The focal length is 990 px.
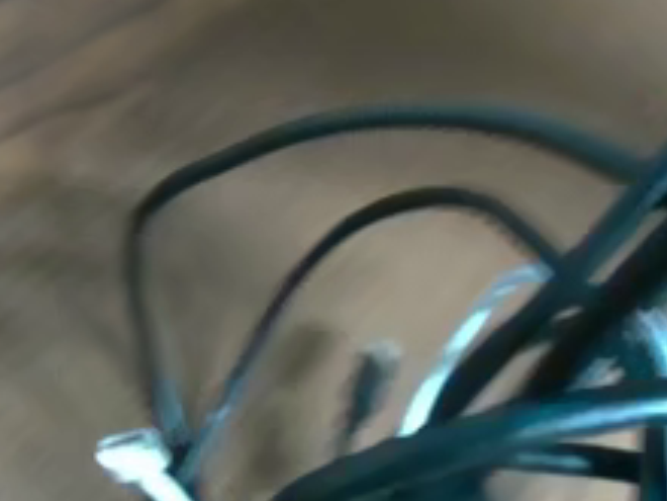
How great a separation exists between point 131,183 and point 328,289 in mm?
70

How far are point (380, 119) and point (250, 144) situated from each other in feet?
0.17

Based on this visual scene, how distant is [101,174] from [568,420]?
227 mm

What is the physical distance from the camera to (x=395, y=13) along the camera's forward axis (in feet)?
1.22

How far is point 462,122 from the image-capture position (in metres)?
0.37

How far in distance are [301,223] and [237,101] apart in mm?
46

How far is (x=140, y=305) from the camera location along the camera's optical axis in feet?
0.94

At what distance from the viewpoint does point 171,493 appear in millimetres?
261

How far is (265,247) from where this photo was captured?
1.023 feet

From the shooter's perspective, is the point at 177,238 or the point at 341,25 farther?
the point at 341,25

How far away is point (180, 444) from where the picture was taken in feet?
0.90

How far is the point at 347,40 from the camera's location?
0.36 metres

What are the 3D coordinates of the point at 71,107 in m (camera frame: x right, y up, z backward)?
(-0.081, 0.044, -0.303)

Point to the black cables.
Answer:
[553,429]

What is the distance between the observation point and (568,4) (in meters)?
0.41

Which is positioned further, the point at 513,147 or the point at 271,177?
the point at 513,147

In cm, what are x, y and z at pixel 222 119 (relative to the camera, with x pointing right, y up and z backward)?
(-3.7, 4.2, -32.4)

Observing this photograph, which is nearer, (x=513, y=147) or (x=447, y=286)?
(x=447, y=286)
